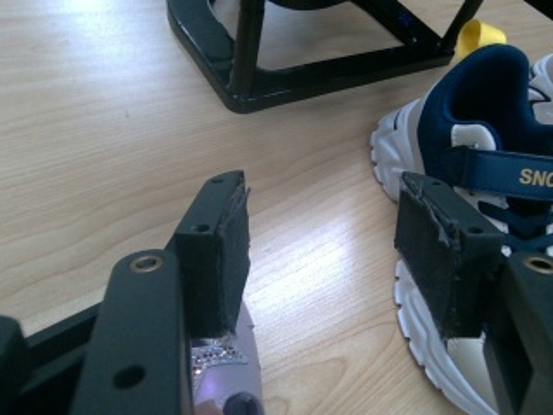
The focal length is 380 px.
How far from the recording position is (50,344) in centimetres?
6.7

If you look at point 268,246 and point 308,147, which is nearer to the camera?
point 268,246

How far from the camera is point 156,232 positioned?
0.22 metres

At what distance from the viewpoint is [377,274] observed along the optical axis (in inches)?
9.03

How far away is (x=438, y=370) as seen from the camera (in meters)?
0.18

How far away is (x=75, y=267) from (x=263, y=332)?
10.3 cm

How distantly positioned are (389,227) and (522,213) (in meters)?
0.09

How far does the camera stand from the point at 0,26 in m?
0.29

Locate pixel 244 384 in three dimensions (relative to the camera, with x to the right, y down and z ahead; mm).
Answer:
(-12, 66, 139)

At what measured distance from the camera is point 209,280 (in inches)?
3.25

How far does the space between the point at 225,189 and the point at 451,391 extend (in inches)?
6.25

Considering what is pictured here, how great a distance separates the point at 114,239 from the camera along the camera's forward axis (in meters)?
0.21

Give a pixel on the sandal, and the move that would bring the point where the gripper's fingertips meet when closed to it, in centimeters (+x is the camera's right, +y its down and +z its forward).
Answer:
(222, 370), offset (-3.1, 6.4, 3.0)

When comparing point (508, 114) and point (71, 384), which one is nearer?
point (71, 384)

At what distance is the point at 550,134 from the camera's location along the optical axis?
0.20 meters

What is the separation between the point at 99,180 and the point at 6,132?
0.220 feet

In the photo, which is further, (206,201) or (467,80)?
(467,80)

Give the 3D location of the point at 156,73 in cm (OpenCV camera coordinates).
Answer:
(-9.3, -10.4, 29.6)
